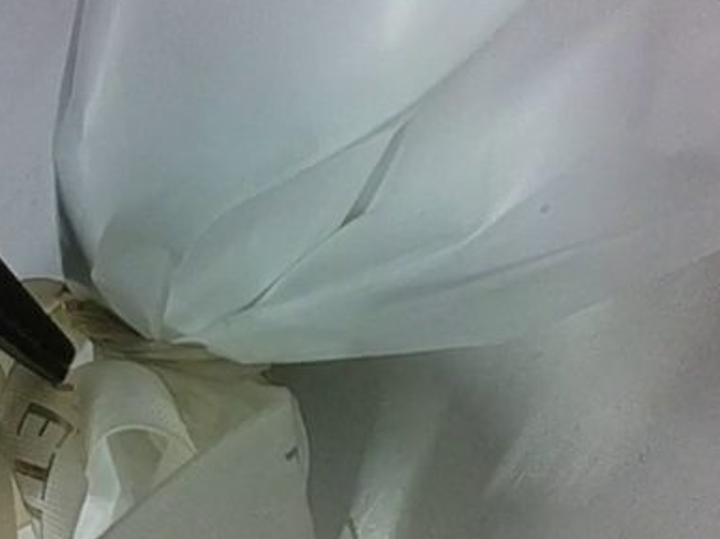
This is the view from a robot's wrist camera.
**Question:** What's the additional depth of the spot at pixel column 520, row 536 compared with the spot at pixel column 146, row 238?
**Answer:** 28 millimeters

